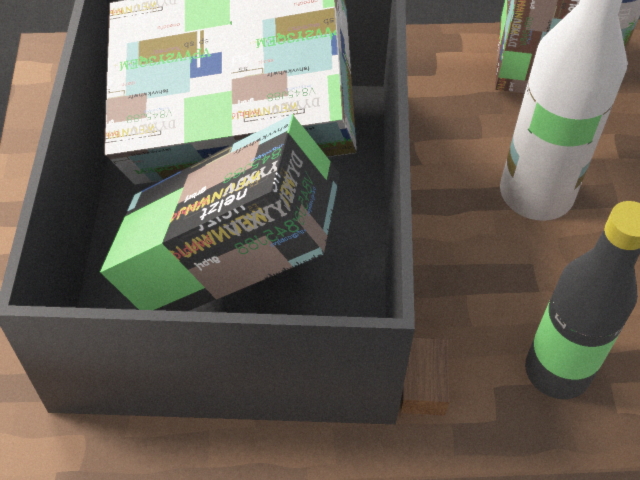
Question: distance camera the bottle near 587,309
I need it in inches. A rough figure will do.
Answer: 28 inches

Question: Give the depth of the spot at 123,297 relative to the camera. I need it in inches. A rough figure will do.
Answer: 34 inches

Question: The spot at 593,341 or the spot at 577,160, farther from camera?
Answer: the spot at 577,160

Question: which of the spot at 101,372 and the spot at 373,284 does the camera see from farther away
Answer: the spot at 373,284

Question: In this picture, how far from the camera is the box near 226,221? I need it in inches. A rough figure will do.
Answer: 27 inches

Question: Tell me how far into the scene the spot at 163,118 sits, measured from the camera. I need it in inches. A rough figure will do.
Answer: 31 inches

